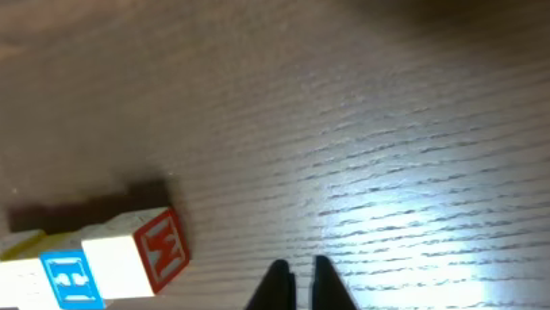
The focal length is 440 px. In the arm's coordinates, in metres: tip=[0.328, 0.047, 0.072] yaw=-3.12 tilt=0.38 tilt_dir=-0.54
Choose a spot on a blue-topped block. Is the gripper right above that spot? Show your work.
Blue-topped block: pixel (68, 270)
Going straight down, the gripper lands at: (363, 174)
Offset right in the image ≈ -0.129 m
Offset up in the image ≈ -0.051 m
Image right, in the arm's axes = (cos(yaw), sin(yaw)) = (cos(-3.12), sin(-3.12)) = (-1.000, -0.022)
Image up, in the arm's axes = (-sin(yaw), cos(yaw)) = (0.022, -1.000)
Move = offset right × image right + offset up × image up = -0.129 × (-1.000, -0.022) + (-0.051) × (0.022, -1.000) = (0.128, 0.054) m
Goal = tip + move = (0.328, 0.047) + (0.128, 0.054) = (0.456, 0.101) m
Length of the move = √(0.128² + 0.054²) = 0.139 m
Lined up (within 0.02 m)? 0.139 ≥ 0.02, so no
